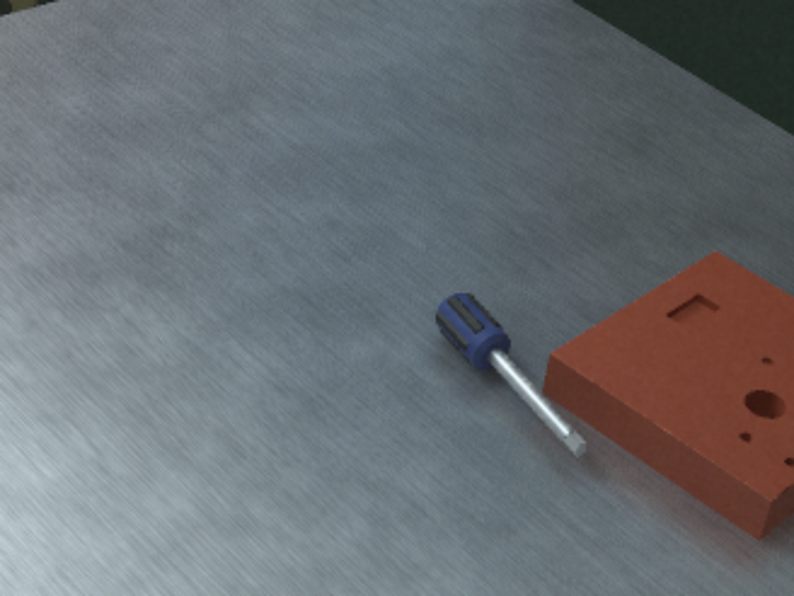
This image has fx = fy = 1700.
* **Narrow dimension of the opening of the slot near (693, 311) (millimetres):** 17 mm
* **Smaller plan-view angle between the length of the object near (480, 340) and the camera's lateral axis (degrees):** 60 degrees
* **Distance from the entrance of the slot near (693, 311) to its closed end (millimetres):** 5 mm
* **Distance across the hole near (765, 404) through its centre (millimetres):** 23 mm
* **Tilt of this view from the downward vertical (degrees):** 53 degrees
